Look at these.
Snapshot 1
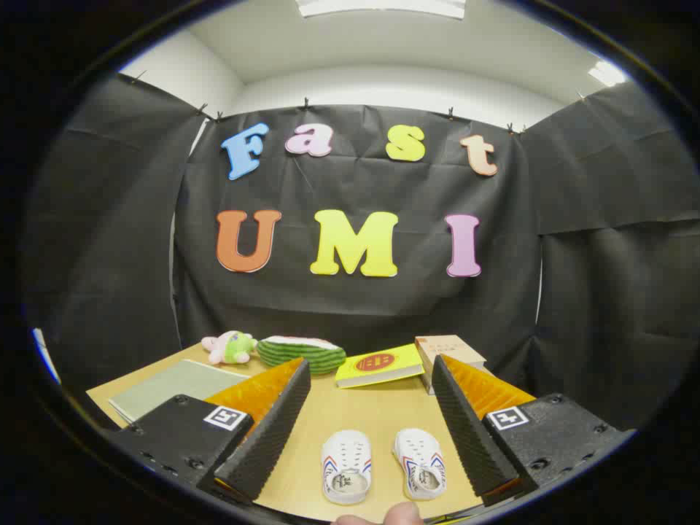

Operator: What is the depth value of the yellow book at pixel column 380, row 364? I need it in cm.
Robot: 65.8 cm
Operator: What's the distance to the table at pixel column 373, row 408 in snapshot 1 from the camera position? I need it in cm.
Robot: 50.8 cm
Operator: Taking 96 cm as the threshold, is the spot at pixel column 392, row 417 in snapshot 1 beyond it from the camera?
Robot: No
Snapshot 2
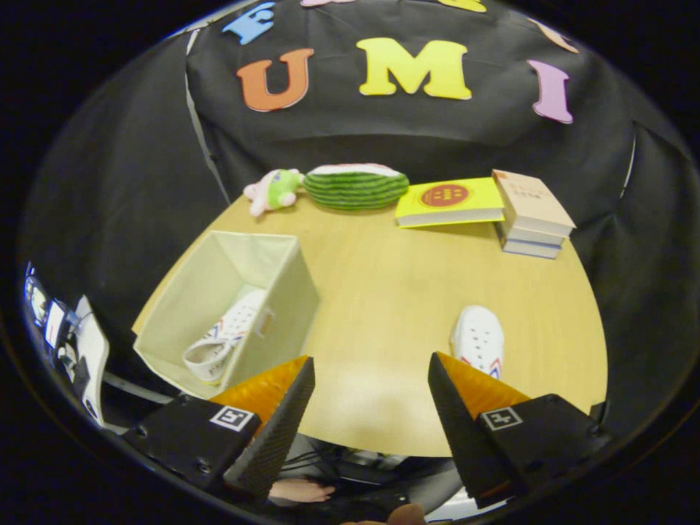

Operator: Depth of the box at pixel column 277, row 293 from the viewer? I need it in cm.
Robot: 30.1 cm
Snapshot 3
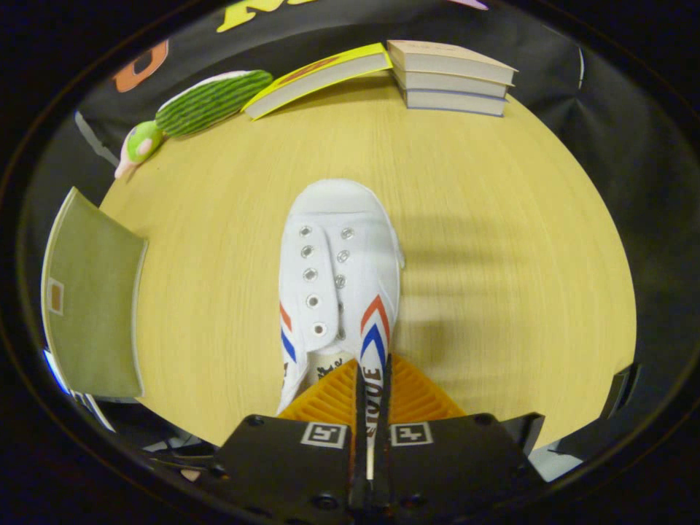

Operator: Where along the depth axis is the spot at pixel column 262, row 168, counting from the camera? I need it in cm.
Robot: 26.7 cm
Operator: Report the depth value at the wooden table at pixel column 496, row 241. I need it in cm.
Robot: 17.7 cm
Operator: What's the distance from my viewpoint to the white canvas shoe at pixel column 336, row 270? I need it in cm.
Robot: 15.1 cm
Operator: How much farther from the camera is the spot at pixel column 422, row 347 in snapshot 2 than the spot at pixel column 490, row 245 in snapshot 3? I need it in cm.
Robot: 16.9 cm
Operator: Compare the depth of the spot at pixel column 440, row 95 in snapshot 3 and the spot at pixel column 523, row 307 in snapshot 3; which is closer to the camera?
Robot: The spot at pixel column 523, row 307 in snapshot 3
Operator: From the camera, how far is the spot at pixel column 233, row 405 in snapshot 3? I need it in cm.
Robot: 15.4 cm
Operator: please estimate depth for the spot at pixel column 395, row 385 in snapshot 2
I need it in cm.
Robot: 30.3 cm
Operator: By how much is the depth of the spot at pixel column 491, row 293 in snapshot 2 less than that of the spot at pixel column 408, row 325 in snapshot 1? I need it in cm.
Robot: 50.1 cm
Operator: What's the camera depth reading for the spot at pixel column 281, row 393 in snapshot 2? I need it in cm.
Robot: 9.4 cm
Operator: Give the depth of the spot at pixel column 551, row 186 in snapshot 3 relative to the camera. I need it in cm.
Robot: 19.1 cm
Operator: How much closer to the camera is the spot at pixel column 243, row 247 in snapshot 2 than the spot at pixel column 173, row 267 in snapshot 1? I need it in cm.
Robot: 51.8 cm
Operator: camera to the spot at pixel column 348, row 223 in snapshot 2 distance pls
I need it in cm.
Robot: 63.2 cm
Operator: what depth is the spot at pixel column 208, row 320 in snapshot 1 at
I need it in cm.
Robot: 93.2 cm
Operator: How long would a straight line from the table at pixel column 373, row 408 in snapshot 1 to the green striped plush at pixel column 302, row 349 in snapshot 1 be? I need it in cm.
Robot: 28.8 cm
